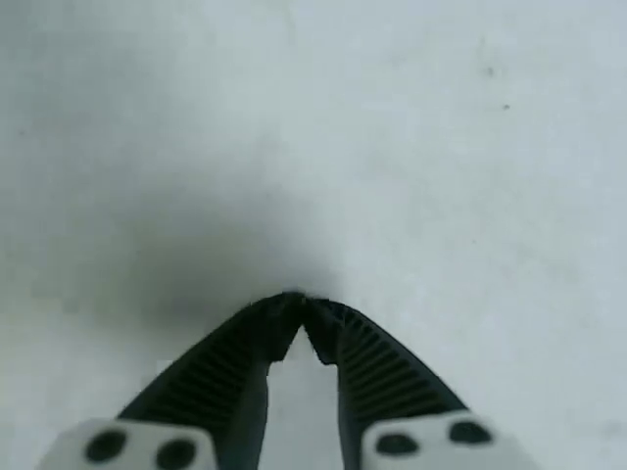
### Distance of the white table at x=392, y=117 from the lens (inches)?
About 5.3 in.

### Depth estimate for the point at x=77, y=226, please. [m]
About 0.139 m.

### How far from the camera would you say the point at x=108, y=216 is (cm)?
About 13.9 cm.

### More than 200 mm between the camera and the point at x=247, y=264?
No.

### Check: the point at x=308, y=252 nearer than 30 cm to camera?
Yes.

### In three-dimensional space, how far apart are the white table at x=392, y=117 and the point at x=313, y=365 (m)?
About 0.087 m.

